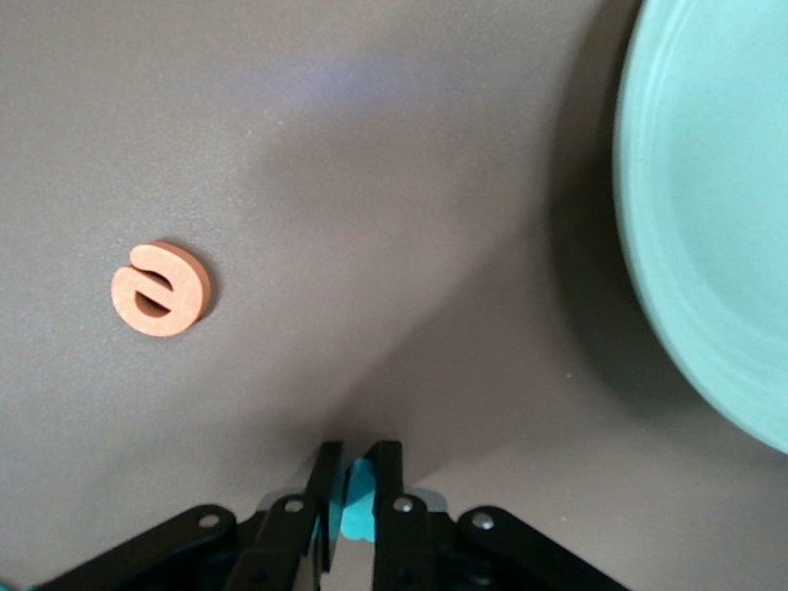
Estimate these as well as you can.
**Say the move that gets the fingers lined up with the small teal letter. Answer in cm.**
Shift it 0.1 centimetres to the left and 0.3 centimetres down.

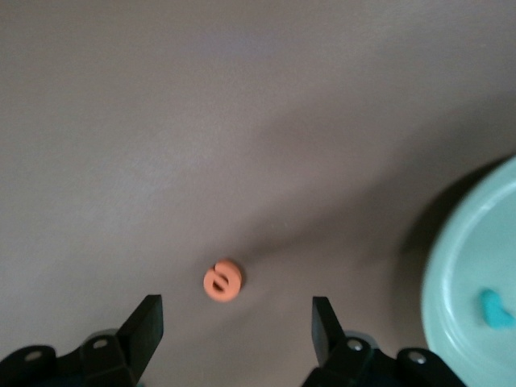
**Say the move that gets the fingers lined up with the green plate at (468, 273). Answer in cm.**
Shift it 14.7 centimetres to the right and 0.4 centimetres up.

